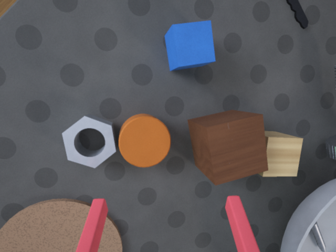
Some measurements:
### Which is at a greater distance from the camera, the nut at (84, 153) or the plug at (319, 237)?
The plug.

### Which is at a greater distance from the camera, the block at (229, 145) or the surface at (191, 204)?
The surface at (191, 204).

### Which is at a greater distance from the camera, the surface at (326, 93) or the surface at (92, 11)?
The surface at (326, 93).

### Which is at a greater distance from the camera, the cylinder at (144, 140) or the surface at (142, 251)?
The surface at (142, 251).

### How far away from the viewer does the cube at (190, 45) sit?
Roughly 13.6 cm.

